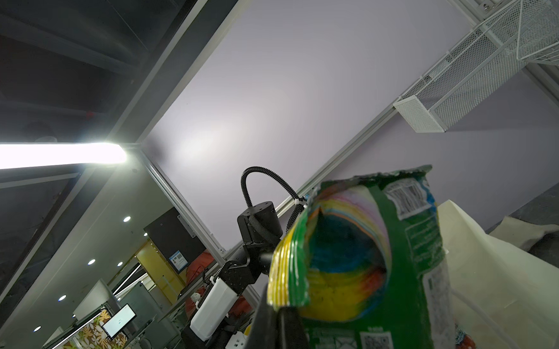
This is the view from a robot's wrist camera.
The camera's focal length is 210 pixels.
**Please report the distance between the lens and the spot at pixel (197, 285). Use mm. Number only.**
919

**Tell me which of the spot at pixel (524, 146) and the spot at pixel (510, 268) is more distant from the lens.**
spot at pixel (524, 146)

**Which one is less deep in the scene, the spot at pixel (27, 32) or the spot at pixel (314, 51)?**
spot at pixel (314, 51)

**So how far away from us is the spot at pixel (151, 42) in this picture (mm)? Number only.**
2150

**Estimate the real-world distance between the spot at pixel (524, 146) and the spot at pixel (151, 42). Use mm. Number only.**
2774

